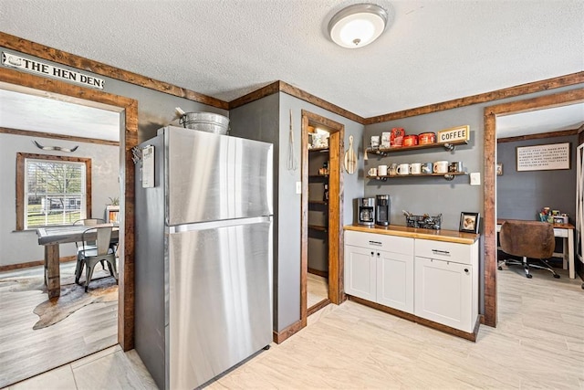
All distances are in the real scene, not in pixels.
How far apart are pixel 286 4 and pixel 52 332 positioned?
10.9 feet

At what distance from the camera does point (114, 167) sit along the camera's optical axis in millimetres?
5285

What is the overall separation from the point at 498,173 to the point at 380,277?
392cm

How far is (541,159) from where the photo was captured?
448 cm

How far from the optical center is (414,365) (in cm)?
196

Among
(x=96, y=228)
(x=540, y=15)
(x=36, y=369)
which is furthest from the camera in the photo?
(x=96, y=228)

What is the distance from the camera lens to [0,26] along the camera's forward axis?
1.52 m

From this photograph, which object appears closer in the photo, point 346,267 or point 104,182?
point 346,267

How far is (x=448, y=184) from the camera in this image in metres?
2.83

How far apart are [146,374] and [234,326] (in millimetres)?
709

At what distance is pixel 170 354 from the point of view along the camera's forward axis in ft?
5.23

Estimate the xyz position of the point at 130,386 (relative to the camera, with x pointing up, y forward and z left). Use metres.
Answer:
(-1.31, 1.74, 1.10)

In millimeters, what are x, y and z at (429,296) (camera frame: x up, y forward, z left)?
(-979, 2465, -1327)

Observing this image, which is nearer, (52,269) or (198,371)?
(198,371)

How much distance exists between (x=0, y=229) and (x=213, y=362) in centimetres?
483

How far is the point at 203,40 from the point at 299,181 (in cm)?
139

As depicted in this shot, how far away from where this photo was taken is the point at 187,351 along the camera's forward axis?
5.45 ft

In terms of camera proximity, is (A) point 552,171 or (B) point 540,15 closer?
(B) point 540,15

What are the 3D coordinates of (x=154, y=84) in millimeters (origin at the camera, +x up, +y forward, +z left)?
(970, 2240, 1206)

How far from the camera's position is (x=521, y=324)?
8.35ft

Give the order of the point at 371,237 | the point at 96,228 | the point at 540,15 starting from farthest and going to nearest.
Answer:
the point at 96,228 > the point at 371,237 > the point at 540,15

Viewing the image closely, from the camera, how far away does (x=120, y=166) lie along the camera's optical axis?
2174mm

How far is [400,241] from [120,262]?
2.60m
